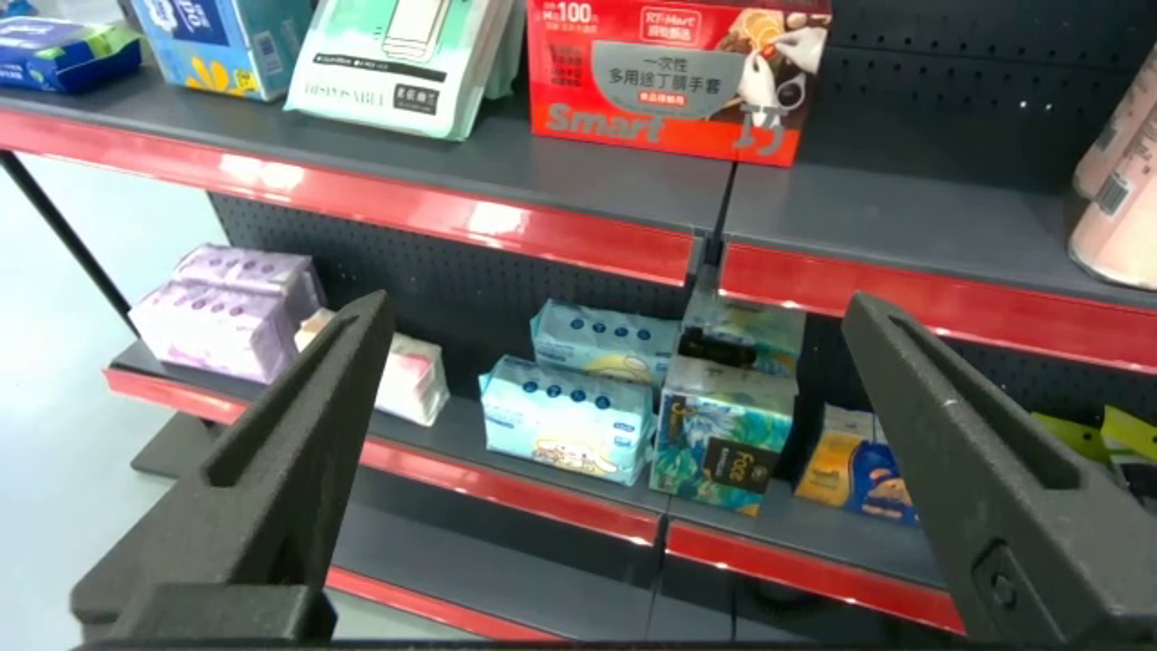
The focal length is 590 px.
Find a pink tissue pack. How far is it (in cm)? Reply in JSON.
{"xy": [214, 328], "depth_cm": 76.9}
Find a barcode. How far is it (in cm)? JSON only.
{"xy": [263, 38], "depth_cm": 55.3}
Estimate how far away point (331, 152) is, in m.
0.496
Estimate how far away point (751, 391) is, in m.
0.606
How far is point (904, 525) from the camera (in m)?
0.727
